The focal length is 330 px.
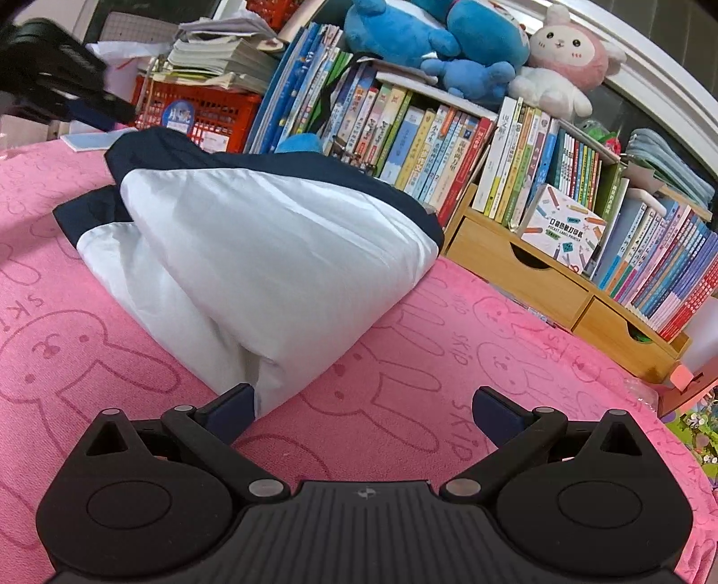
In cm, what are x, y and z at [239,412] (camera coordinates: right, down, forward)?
(-4.4, 3.6, 10.7)

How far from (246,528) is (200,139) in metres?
0.63

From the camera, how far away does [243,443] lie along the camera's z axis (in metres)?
0.14

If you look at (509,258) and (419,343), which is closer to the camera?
(419,343)

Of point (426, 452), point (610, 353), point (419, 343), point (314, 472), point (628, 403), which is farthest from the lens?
point (610, 353)

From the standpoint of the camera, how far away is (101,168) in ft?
1.04

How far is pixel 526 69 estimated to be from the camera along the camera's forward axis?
417 mm

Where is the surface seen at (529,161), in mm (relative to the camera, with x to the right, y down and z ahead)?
(262, -238, 455)

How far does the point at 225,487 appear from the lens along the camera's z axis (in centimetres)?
5.5

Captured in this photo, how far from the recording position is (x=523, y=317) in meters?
0.41

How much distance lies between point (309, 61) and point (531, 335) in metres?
0.52

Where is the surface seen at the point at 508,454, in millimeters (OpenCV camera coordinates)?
(32, 33, 66)

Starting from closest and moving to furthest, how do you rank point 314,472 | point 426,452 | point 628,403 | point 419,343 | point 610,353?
point 314,472
point 426,452
point 419,343
point 628,403
point 610,353

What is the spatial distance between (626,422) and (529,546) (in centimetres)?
5.5

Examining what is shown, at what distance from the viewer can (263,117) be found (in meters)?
0.46

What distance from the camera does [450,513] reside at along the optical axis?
48mm

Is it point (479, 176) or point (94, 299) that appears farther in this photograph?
point (479, 176)

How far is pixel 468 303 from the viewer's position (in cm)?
38.0

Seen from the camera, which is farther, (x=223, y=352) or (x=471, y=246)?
(x=471, y=246)

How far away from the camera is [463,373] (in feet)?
0.83

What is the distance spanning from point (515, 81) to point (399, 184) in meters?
0.28

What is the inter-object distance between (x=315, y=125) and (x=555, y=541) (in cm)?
55.7

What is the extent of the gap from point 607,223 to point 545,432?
0.54m
